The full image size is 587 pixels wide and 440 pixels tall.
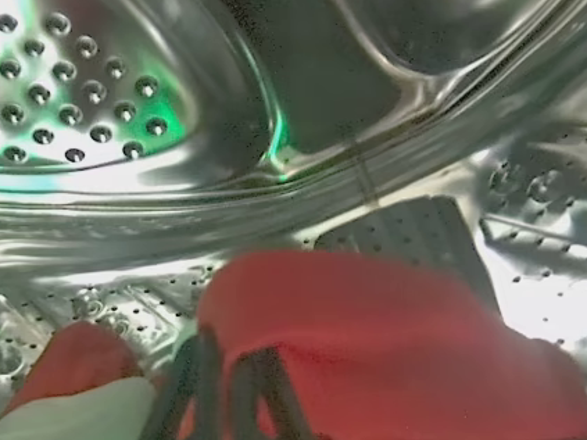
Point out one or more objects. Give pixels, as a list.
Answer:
- clothes (439, 414)

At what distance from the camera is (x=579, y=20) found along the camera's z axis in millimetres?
319

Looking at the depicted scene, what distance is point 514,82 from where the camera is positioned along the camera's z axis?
0.335m

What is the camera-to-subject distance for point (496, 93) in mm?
338

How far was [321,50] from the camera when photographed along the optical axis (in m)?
0.331

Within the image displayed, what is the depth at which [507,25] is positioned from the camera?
0.341m

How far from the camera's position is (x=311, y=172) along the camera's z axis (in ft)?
1.160

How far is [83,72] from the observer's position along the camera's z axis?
0.316 m
